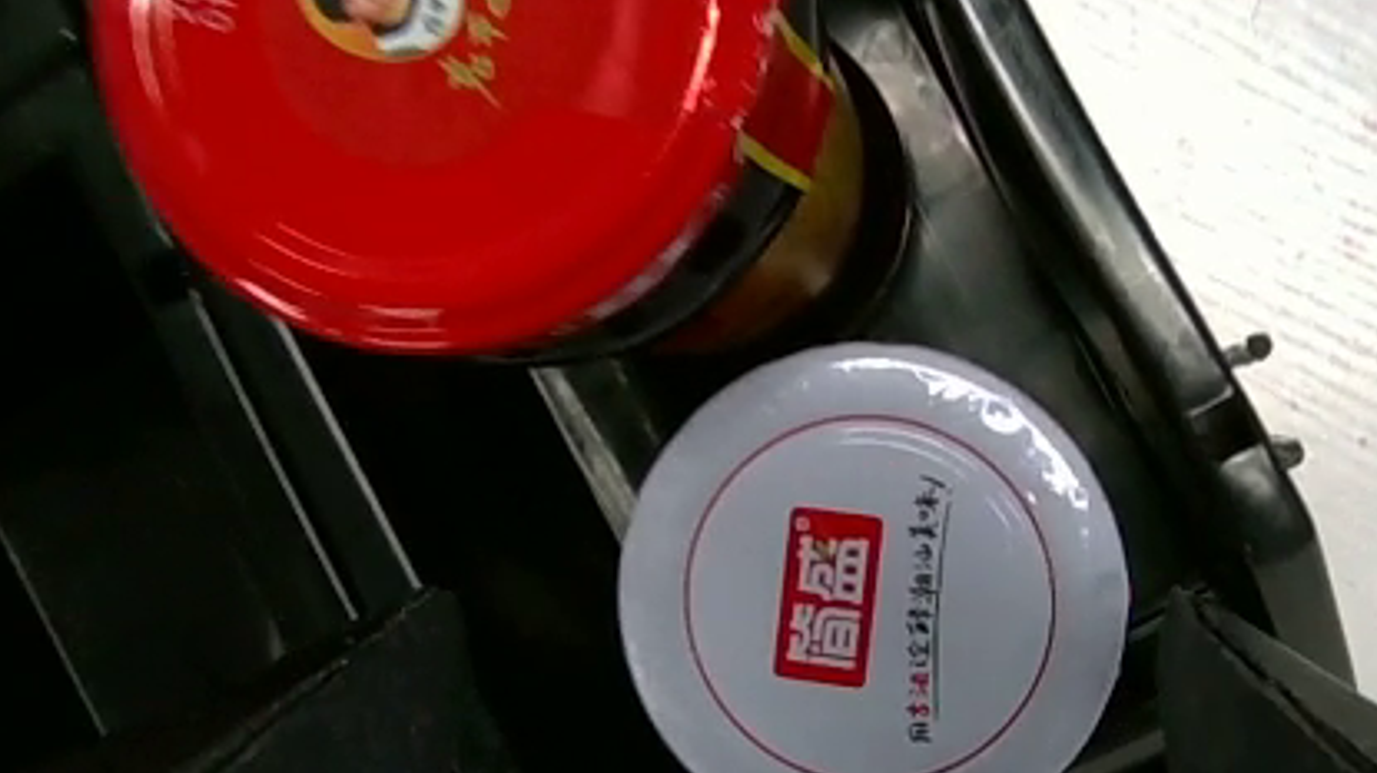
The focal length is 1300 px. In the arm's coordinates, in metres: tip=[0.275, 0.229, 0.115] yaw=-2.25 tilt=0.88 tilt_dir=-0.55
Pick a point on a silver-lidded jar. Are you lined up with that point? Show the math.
Silver-lidded jar: pixel (874, 595)
Where the gripper would land if lowered vertically: (816, 620)
Gap right in the picture ~ 0.007 m
Gap up in the picture ~ 0.003 m
Picture right, in the arm's axes = (cos(yaw), sin(yaw)) = (cos(-2.25), sin(-2.25)) = (-0.628, -0.778)
Picture up, in the arm's axes = (-sin(yaw), cos(yaw)) = (0.778, -0.628)
Move = gap right * picture right + gap up * picture up = 0.007 * (-0.628, -0.778) + 0.003 * (0.778, -0.628) = (-0.002, -0.007) m
Goal = tip + move = (0.275, 0.229) + (-0.002, -0.007) = (0.273, 0.222) m
Length of the move = sqrt((-0.002)**2 + (-0.007)**2) = 0.007 m
Lined up (within 0.02 m)? 0.007 < 0.02, so yes
